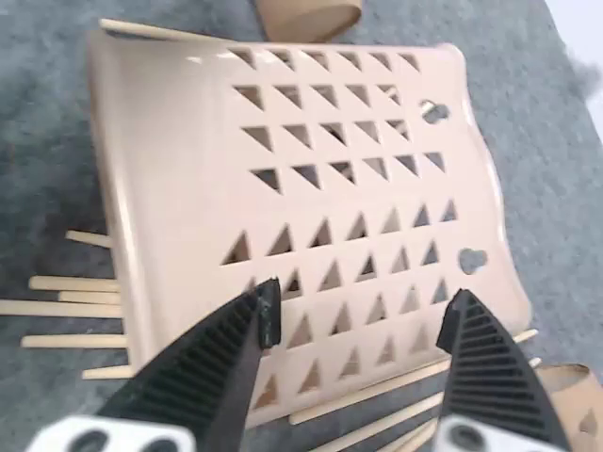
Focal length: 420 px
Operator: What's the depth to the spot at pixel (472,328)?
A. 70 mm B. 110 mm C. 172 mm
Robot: B
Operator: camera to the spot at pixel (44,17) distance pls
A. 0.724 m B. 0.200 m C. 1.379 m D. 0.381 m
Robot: B
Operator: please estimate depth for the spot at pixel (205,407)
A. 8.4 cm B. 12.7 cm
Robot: A
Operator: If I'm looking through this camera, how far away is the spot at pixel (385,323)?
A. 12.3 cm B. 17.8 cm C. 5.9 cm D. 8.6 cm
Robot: B
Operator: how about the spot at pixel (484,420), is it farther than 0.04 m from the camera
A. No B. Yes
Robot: B
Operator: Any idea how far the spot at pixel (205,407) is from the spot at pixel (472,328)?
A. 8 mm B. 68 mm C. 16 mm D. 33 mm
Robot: B
